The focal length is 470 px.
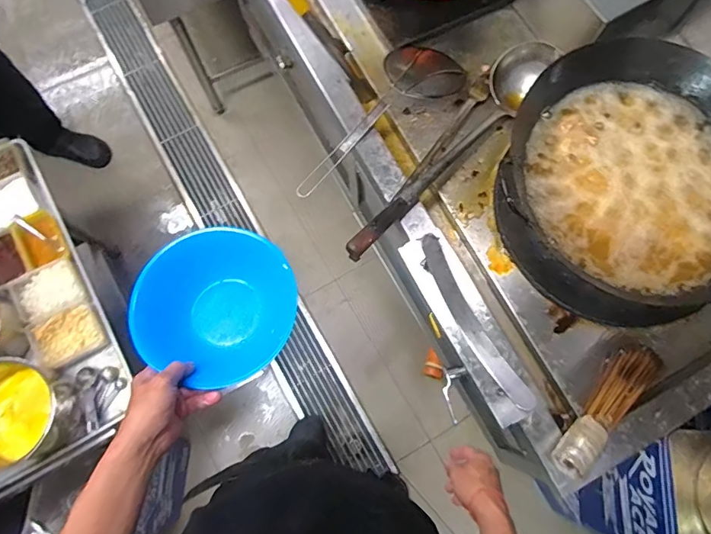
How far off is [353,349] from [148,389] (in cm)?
106.2

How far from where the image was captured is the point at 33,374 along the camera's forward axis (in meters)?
0.895

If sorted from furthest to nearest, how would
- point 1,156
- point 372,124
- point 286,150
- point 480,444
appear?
point 286,150 → point 480,444 → point 1,156 → point 372,124

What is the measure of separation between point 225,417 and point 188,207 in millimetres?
761

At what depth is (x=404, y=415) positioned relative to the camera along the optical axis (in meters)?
1.526

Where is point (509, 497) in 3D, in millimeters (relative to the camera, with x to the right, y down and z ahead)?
(499, 747, 1498)

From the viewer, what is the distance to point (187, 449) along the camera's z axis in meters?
1.461

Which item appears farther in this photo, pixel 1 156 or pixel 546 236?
pixel 1 156

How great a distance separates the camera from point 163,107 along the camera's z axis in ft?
6.095

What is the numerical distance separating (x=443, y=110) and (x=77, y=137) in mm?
1427

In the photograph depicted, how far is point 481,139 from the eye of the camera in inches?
35.54

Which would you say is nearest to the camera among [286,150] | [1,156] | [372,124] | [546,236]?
[546,236]

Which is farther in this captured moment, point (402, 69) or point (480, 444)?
point (480, 444)

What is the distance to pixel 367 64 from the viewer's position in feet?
3.096

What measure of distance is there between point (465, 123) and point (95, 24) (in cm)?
196.7

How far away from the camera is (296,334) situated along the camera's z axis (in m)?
1.568

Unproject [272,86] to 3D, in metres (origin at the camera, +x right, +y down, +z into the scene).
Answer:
(-0.313, -0.680, 1.776)

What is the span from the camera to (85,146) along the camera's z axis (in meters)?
1.731

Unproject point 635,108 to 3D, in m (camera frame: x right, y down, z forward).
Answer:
(0.489, -0.275, 0.802)

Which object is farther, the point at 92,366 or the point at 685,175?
the point at 92,366

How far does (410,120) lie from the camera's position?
91.1 cm

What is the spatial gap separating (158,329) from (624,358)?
27.99 inches

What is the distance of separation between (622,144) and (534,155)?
154 mm
